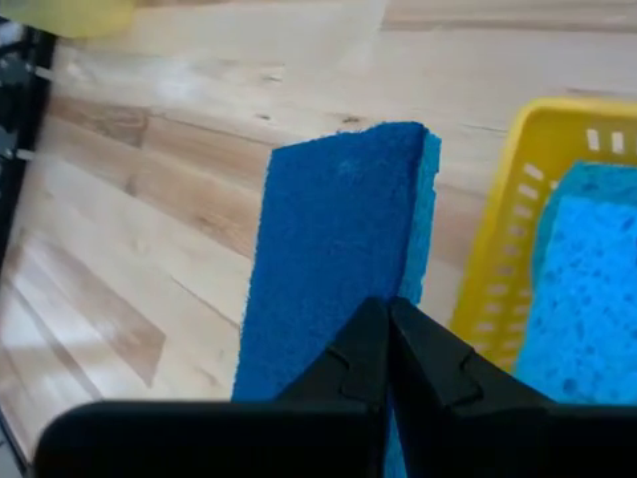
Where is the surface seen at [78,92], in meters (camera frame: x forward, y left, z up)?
(0.519, 0.278, 0.171)

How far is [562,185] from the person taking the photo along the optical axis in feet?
0.461

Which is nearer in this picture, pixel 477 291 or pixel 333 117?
pixel 477 291

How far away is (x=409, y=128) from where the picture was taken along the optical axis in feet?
0.375

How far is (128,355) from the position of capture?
0.380 meters

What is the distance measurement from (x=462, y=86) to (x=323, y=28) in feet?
0.368

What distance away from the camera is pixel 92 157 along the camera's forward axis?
47.6 centimetres

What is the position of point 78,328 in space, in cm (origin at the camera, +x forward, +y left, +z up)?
(44.8, 24.0, -9.0)

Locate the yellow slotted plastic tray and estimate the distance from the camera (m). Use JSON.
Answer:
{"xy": [546, 173], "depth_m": 0.143}

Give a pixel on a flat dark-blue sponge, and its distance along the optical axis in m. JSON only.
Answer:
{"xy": [335, 252], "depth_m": 0.121}

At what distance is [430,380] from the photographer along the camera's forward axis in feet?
0.214

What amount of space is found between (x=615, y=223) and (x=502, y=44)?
129 mm

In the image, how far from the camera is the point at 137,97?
42.6 cm

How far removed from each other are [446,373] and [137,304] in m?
0.363

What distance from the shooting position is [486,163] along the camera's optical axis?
0.672 feet

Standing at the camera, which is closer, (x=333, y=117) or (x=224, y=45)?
(x=333, y=117)

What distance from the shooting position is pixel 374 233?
0.114 meters

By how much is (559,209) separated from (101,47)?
523 millimetres
